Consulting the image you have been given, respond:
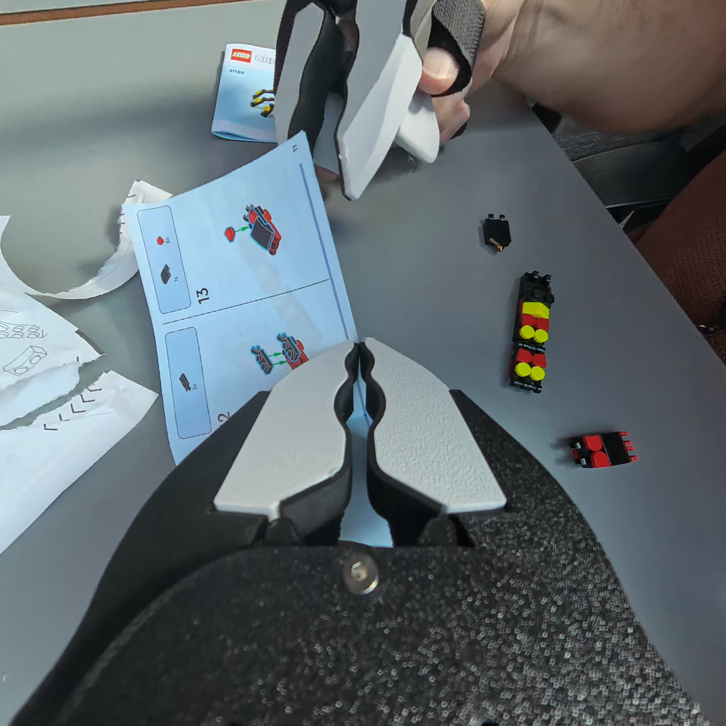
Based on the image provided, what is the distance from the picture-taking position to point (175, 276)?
16.1 centimetres

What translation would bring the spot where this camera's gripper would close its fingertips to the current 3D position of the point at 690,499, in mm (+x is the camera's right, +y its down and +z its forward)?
(177, 83, 21)

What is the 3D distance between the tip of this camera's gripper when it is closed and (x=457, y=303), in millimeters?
83

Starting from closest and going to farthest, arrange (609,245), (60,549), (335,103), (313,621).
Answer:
(313,621)
(60,549)
(335,103)
(609,245)

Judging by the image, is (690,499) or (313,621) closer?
(313,621)

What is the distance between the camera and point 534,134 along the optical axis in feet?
0.814

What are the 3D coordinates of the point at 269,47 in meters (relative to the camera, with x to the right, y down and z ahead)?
(-0.079, -0.266, 0.257)

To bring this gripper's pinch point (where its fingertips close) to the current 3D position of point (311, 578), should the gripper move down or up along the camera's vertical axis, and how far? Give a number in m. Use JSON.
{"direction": "down", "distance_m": 0.044}

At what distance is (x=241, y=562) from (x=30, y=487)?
161 mm

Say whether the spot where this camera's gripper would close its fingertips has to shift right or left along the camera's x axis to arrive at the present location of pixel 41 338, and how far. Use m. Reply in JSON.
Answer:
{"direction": "left", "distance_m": 0.158}

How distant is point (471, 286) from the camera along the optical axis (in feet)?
0.649

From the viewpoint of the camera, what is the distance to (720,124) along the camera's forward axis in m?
0.371

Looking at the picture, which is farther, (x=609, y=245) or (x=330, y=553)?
(x=609, y=245)

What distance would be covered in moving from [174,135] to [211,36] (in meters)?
0.116

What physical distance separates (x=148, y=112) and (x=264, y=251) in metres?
0.183

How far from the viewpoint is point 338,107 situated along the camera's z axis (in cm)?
16.4

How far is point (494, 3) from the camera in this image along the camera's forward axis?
15.3 centimetres

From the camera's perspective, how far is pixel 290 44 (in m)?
0.153

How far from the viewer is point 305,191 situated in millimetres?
139

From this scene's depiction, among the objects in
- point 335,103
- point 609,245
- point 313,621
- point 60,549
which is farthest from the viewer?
point 609,245

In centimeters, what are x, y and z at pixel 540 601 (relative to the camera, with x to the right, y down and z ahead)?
(2.7, 3.6, 4.6)

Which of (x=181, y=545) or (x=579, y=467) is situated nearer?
(x=181, y=545)

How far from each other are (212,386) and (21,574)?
0.361ft

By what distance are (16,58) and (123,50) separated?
2.93 inches

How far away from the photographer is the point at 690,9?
0.655 feet

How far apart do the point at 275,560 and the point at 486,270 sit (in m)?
0.204

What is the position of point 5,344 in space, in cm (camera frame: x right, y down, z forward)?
(-17.1, -0.9, 14.6)
